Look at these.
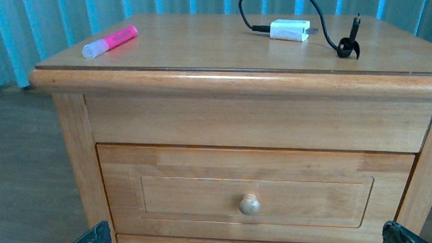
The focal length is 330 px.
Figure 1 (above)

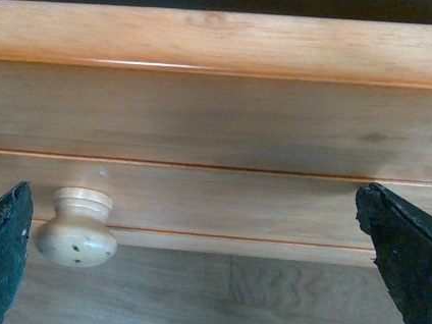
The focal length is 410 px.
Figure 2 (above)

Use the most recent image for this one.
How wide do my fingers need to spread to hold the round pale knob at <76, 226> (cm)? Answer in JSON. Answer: {"answer_cm": 1.8}
